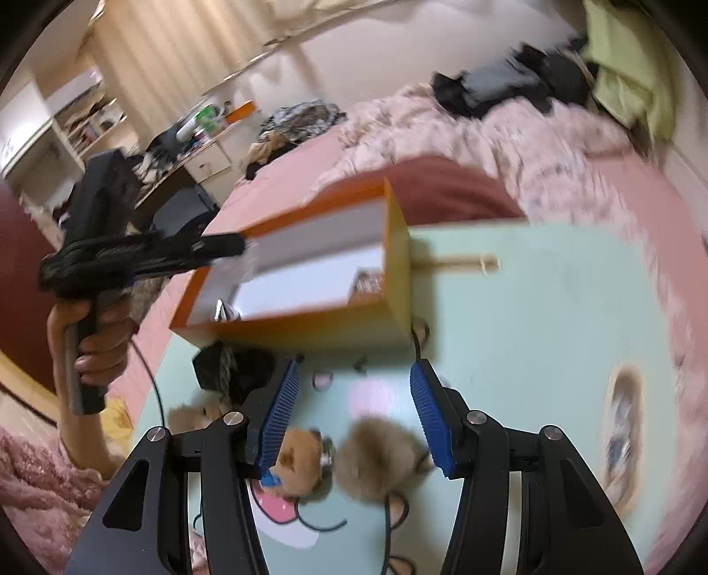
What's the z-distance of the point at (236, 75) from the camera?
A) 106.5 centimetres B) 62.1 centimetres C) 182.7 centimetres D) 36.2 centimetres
A
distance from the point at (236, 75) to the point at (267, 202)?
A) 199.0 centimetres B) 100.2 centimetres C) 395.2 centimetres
B
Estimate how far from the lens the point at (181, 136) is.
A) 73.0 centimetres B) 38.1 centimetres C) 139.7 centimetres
C
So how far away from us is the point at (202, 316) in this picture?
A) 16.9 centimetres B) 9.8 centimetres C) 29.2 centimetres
C
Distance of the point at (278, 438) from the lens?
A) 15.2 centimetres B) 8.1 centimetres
B
